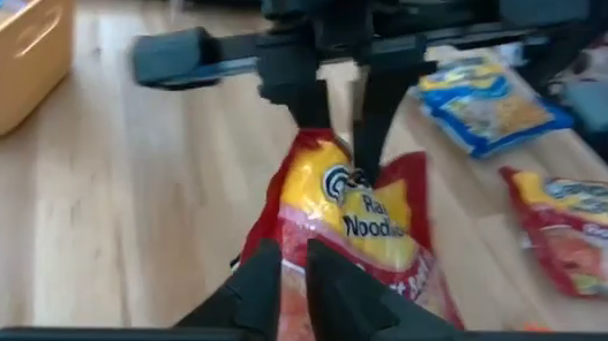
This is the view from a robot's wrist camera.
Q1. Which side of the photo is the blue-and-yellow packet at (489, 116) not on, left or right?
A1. left

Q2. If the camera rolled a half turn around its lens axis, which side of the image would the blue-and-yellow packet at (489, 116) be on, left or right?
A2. left

